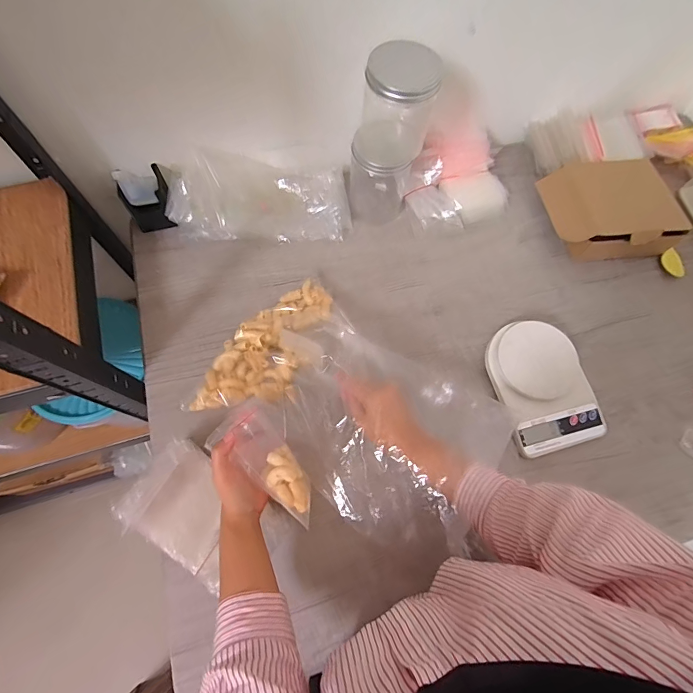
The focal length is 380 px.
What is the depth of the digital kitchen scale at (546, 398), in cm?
54.3
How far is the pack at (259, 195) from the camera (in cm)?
61.0
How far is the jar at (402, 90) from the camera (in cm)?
49.8
